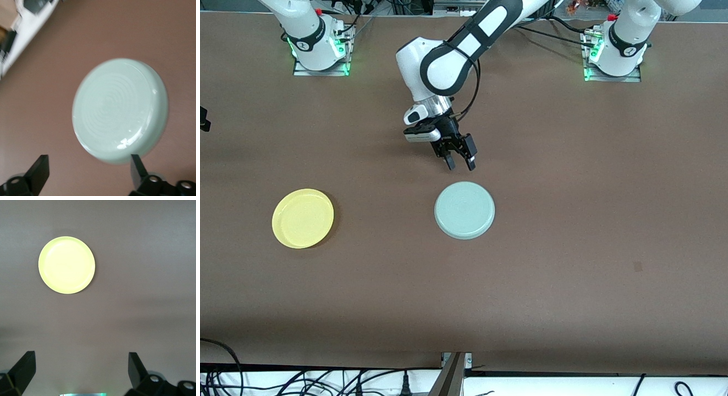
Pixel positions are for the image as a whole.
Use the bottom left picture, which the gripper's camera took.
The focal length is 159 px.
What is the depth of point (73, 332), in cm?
58.9
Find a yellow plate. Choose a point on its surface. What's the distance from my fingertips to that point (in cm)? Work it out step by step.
Where the fingertips would meet: at (83, 356), depth ≈ 16.4 cm
Yellow plate: at (67, 265), depth ≈ 53.1 cm
Forward = object depth − fingertip depth = 53.1 − 16.4 = 36.7 cm
Right of the fingertips ≈ -7.8 cm
Down from the fingertips ≈ -17.2 cm
Distance = √(forward² + right² + down²) = √(36.7² + (-7.8)² + (-17.2)²) = 41.3 cm
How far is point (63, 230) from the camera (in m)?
0.510
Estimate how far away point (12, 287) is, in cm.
54.7
